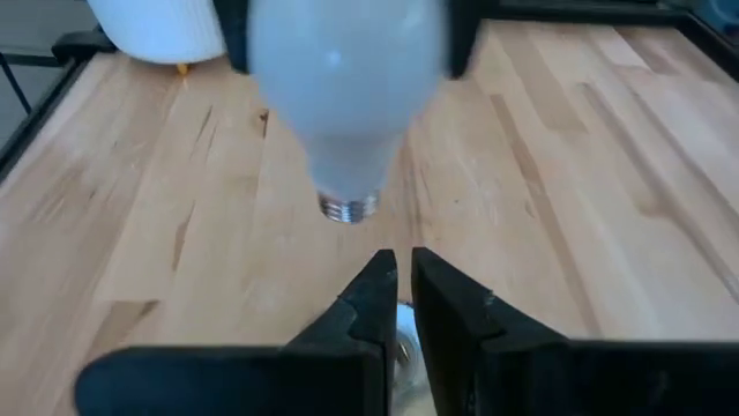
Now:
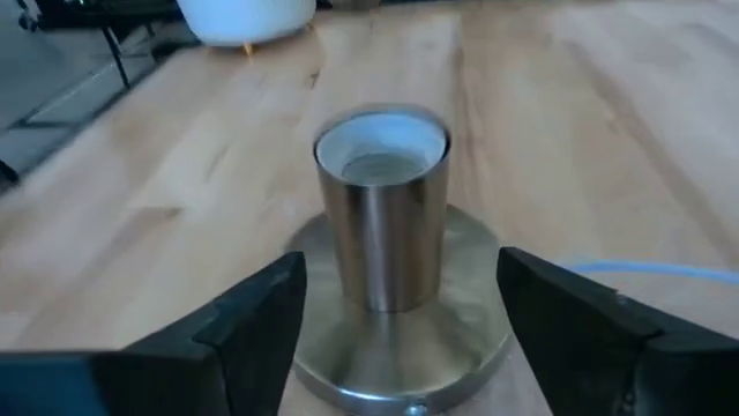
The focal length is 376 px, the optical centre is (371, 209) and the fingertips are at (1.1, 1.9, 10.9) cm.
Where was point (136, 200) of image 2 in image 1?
[102, 290]
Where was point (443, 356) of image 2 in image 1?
out of view
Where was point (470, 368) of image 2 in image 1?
out of view
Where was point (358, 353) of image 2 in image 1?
out of view
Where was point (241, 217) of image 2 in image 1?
[223, 313]
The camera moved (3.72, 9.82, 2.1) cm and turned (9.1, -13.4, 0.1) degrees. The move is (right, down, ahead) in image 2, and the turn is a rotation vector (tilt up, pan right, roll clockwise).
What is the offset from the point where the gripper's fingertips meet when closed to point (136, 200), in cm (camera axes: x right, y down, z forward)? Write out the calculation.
In image 1: (102, 290)
Lens distortion: small
Corrected for the turn = (102, 290) rotated by (-9.1, 13.4, -0.1) degrees = (210, 341)
Parallax in y = 341 - 200 = 141 px
Pixels from centre = 341 - 209 = 132 px
Depth = (focal length * move down - pixels from centre * move ahead) / parallax = (376 * 9.82 - 132 * 2.1) / 141 = (3692.32 - 277.2) / 141 = 3415.12 / 141 = 24.2 cm
Right of the camera: about -15.3 cm
Down from the camera: about -0.6 cm
From the fingertips = (right, down, depth) - fingertips = (-15.3, -0.6, 24.2) - (1.1, 1.9, 10.9) = (-16.4, -2.5, 13.3) cm
Is that point where the fingertips would close? no
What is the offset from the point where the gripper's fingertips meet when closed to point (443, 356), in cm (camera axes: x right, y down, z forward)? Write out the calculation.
In image 1: out of view, so can't triangulate
Depth by eye: about 13.7 cm
Right of the camera = (x - centre x) * depth / focal length = (443 - 371) * 13.7 / 376 = 2.6 cm
Down from the camera = (y - centre y) * depth / focal length = (356 - 209) * 13.7 / 376 = 5.4 cm
From the fingertips = (right, down, depth) - fingertips = (2.6, 5.4, 13.7) - (1.1, 1.9, 10.9) = (1.5, 3.5, 2.8) cm
Is that point where the fingertips would close? no
